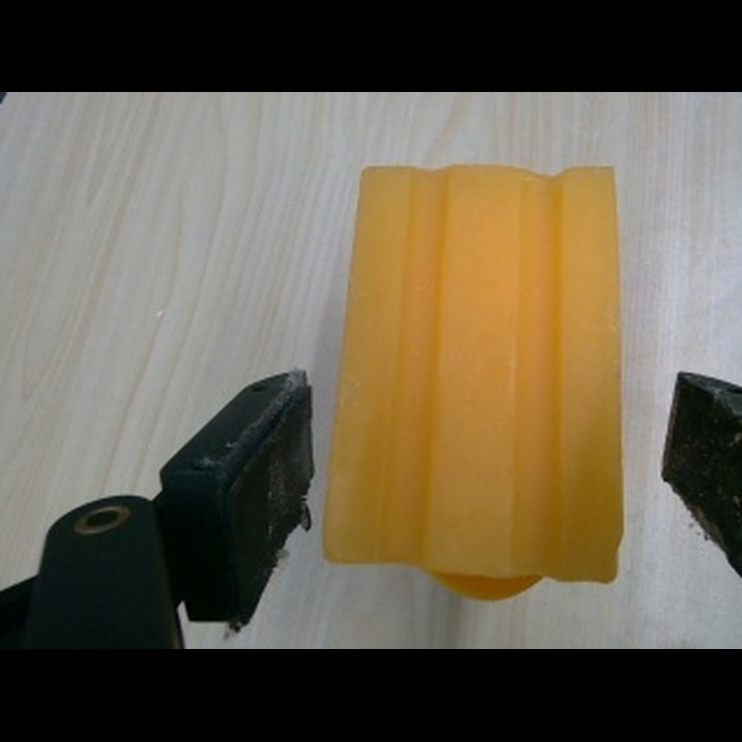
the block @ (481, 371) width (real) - 6.9cm
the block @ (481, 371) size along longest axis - 11.7cm
